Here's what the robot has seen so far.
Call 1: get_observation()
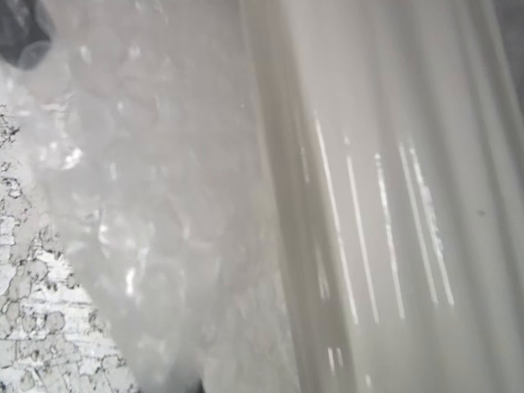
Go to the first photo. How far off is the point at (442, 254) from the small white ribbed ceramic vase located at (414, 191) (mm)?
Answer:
13 mm.
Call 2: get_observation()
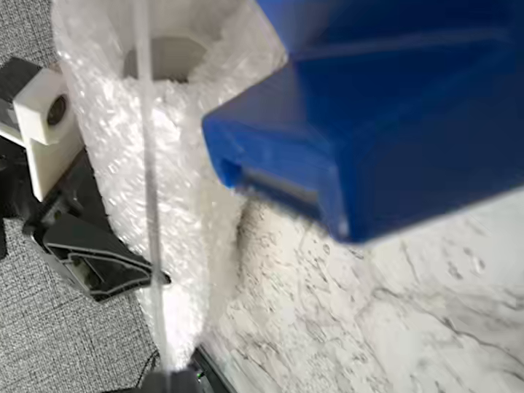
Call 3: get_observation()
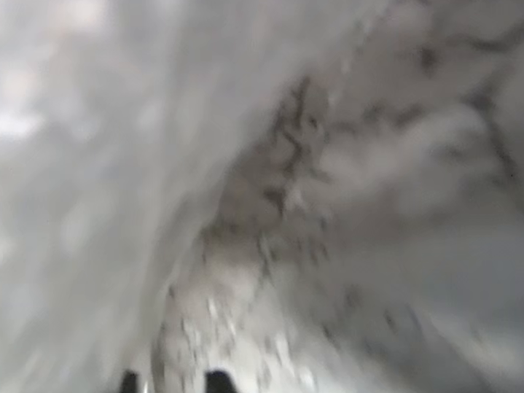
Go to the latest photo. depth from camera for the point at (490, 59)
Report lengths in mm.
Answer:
68 mm.
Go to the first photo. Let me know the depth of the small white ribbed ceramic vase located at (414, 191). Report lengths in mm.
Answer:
112 mm.
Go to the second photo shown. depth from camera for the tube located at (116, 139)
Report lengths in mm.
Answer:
178 mm.
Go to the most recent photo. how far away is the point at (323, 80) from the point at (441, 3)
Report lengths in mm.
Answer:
20 mm.
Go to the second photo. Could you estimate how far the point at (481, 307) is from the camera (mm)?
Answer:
152 mm.
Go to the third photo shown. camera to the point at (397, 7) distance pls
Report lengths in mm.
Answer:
72 mm.
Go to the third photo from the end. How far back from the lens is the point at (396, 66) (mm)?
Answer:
113 mm.
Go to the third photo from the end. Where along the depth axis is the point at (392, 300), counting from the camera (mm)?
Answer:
111 mm.
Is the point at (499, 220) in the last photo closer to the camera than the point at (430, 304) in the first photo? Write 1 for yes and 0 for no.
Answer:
1
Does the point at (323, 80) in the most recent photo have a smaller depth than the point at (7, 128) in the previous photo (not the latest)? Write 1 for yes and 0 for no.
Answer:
1
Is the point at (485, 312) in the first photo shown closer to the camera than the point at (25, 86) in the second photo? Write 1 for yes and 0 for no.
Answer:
1
